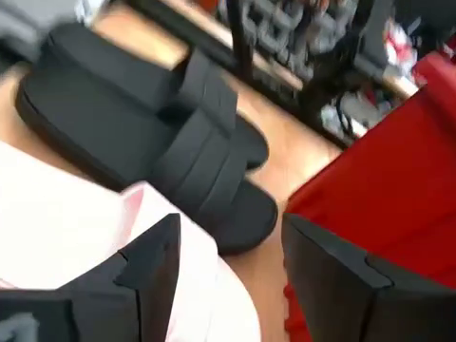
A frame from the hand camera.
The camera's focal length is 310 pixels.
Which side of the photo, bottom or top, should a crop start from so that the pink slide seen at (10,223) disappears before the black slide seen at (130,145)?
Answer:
Bottom.
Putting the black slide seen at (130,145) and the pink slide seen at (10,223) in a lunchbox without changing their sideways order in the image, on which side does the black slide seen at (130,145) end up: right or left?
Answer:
Right.
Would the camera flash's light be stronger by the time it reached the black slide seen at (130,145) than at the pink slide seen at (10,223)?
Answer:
No.
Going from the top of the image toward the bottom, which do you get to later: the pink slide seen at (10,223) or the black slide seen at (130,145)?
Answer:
The pink slide.
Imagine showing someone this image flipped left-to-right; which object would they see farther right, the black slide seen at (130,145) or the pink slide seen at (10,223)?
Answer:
The pink slide.
